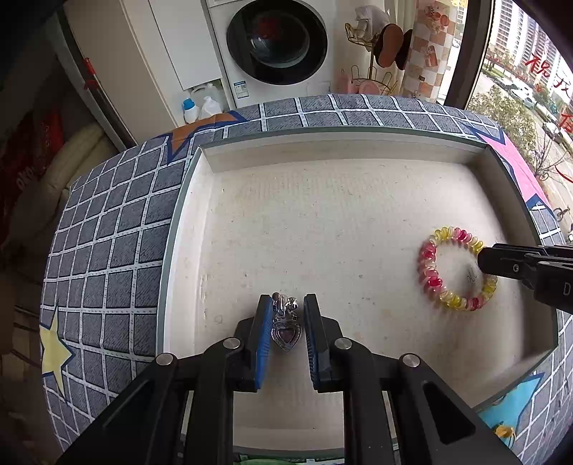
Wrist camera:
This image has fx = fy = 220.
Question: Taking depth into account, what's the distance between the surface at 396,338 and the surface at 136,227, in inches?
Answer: 9.2 inches.

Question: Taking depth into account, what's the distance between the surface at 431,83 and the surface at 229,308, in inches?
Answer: 39.4 inches.

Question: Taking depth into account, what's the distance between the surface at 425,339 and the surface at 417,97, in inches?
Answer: 38.0 inches.

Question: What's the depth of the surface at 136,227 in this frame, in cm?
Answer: 17.6 centimeters.

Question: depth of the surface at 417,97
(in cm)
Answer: 64.6 centimeters.

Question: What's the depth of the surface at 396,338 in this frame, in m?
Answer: 0.114 meters.

